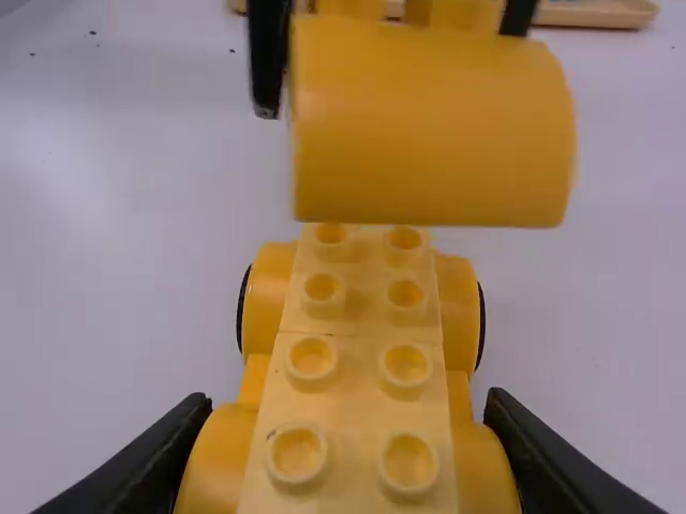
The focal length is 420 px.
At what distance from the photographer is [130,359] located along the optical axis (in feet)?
0.397

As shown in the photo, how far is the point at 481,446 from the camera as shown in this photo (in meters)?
0.070

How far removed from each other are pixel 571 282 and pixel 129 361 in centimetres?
14.7

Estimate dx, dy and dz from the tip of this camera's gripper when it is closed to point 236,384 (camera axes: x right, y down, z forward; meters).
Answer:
(-0.031, -0.001, 0.022)

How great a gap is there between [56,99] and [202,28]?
0.452 feet

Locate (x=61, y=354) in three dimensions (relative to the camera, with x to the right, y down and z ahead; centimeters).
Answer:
(-8.2, 2.7, 12.1)

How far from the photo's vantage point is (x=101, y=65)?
26.7cm

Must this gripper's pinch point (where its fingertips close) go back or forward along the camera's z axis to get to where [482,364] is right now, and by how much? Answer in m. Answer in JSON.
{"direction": "forward", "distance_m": 0.028}

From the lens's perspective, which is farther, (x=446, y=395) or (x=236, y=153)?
(x=236, y=153)

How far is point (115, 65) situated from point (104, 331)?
217mm

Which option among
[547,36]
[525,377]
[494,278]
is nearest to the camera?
[525,377]

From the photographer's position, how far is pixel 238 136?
21.0cm

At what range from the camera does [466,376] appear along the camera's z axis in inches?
3.56

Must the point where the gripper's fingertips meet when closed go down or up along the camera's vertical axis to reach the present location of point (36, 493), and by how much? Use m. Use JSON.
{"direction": "down", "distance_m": 0.018}

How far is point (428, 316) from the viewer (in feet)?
0.257

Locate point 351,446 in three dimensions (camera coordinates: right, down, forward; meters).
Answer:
(0.001, 0.027, 0.061)

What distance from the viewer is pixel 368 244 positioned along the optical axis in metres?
0.088

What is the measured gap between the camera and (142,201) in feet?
0.562

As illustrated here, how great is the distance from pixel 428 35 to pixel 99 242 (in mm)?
145

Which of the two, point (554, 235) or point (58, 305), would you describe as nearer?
point (58, 305)

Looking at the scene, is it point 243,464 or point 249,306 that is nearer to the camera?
point 243,464

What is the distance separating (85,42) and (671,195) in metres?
0.372

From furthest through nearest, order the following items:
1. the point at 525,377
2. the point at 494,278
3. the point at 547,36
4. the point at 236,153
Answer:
the point at 547,36 > the point at 236,153 > the point at 494,278 > the point at 525,377

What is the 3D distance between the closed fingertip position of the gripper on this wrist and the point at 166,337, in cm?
6.4

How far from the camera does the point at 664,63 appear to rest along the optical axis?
30.5 centimetres

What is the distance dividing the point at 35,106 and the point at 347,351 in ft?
0.818

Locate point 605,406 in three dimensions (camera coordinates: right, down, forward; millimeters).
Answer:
(72, 40, 115)
